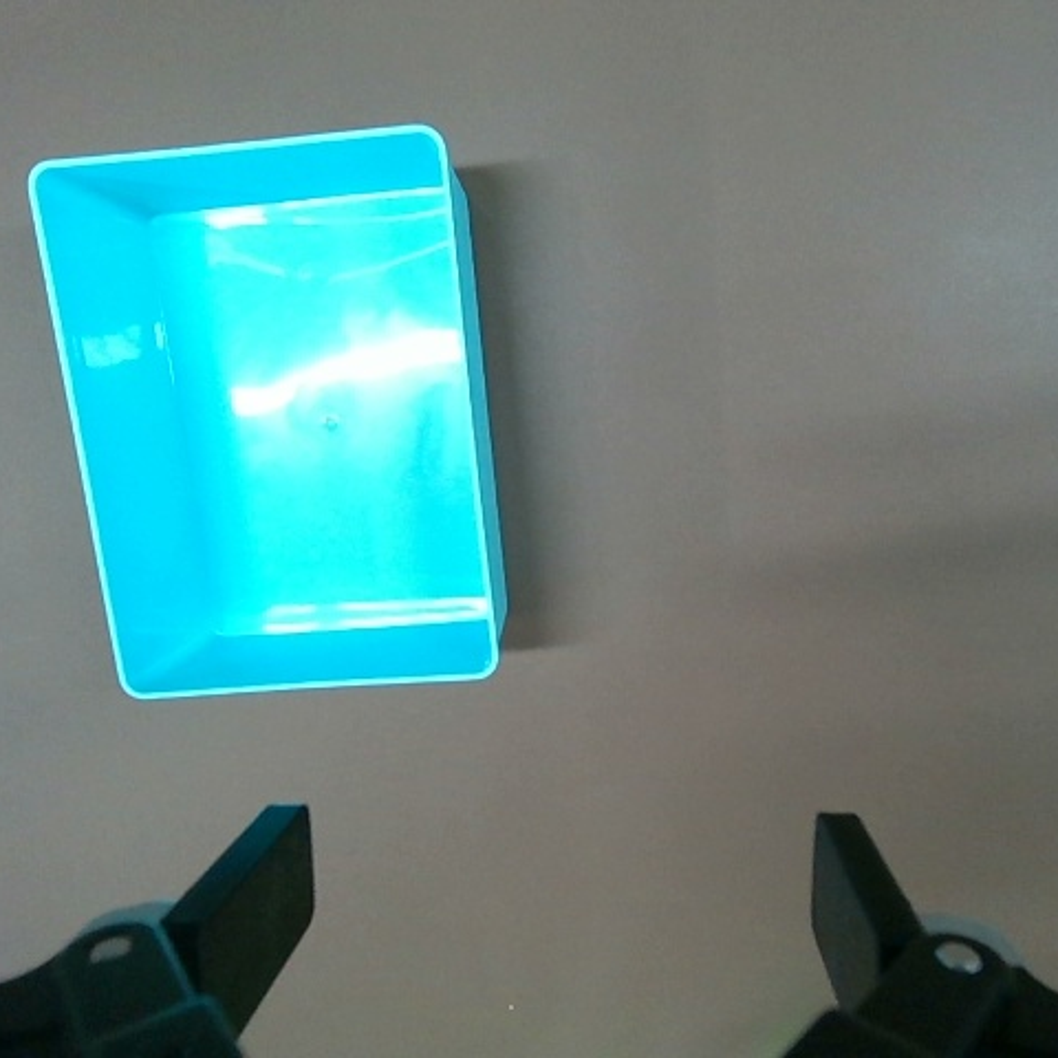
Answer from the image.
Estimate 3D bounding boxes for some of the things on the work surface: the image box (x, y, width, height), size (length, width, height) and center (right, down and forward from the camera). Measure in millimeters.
- blue plastic bin: [31, 126, 474, 573]; [326, 252, 86]; [-147, -66, 574] mm

